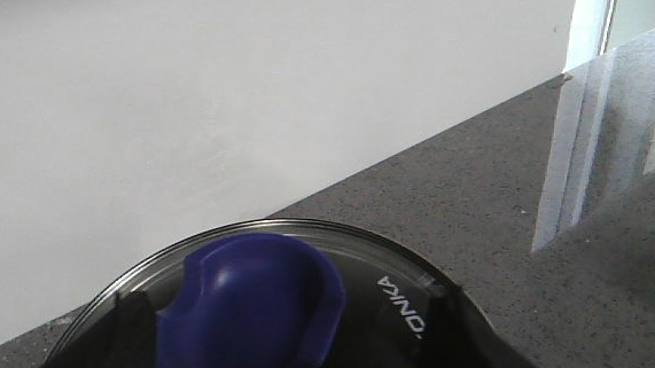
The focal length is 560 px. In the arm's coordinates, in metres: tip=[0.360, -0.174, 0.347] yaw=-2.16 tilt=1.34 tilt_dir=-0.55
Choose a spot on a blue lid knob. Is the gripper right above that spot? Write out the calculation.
Blue lid knob: at (248, 328)
Spot straight below the gripper: below the image
Gap right in the image ~ -0.016 m
Gap up in the image ~ 0.037 m
Image right, in the arm's axes = (cos(yaw), sin(yaw)) = (cos(-2.16), sin(-2.16)) = (-0.556, -0.831)
Image up, in the arm's axes = (-sin(yaw), cos(yaw)) = (0.831, -0.556)
Move = gap right * image right + gap up * image up = -0.016 * (-0.556, -0.831) + 0.037 * (0.831, -0.556) = (0.040, -0.007) m
Goal = tip + move = (0.360, -0.174) + (0.040, -0.007) = (0.400, -0.181) m
Length of the move = sqrt(0.040**2 + (-0.007)**2) = 0.041 m
Lined up (within 0.02 m)? 0.041 >= 0.02, so no
